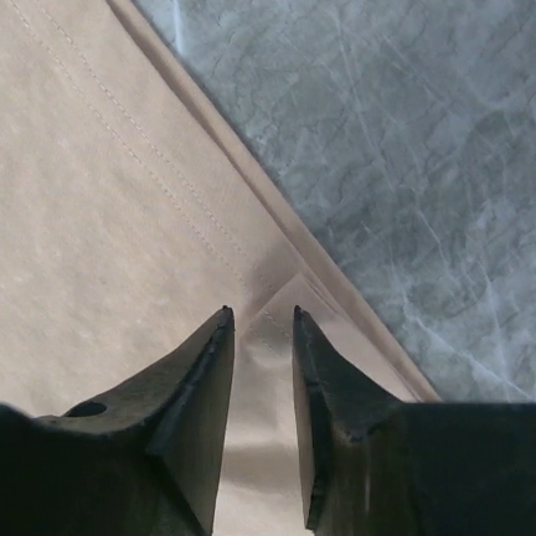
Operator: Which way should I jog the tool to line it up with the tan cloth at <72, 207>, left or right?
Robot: Left.
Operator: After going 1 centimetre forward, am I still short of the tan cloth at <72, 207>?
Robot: Yep.
